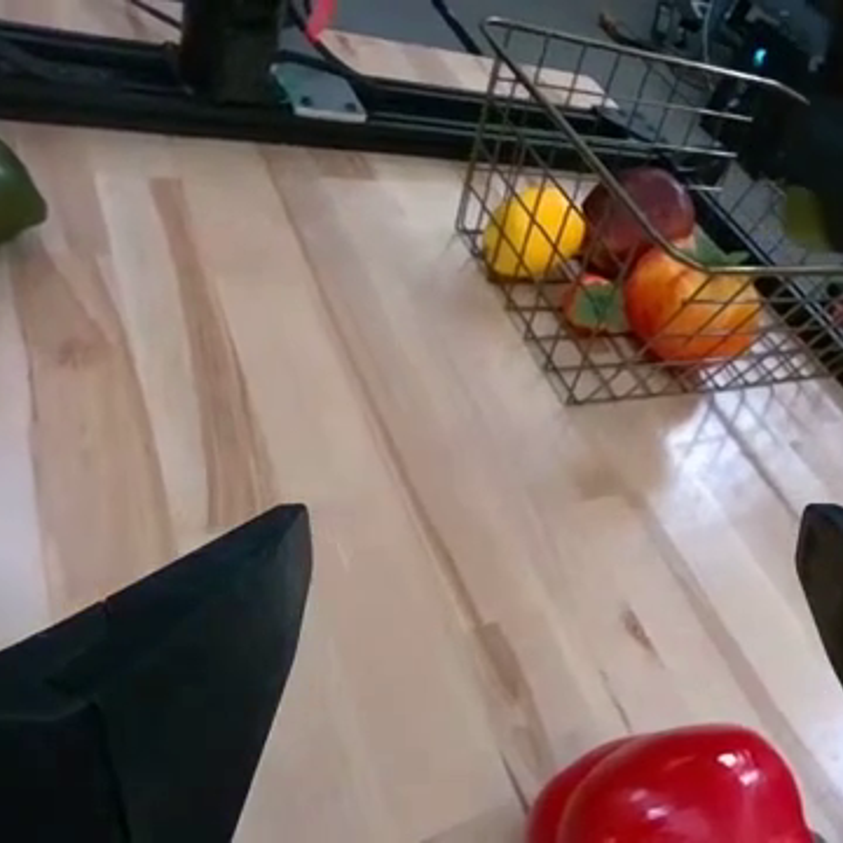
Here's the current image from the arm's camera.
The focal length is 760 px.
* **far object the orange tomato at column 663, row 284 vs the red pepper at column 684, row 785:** orange tomato
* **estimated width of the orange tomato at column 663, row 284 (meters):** 0.055
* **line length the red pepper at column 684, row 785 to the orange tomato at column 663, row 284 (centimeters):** 29.9
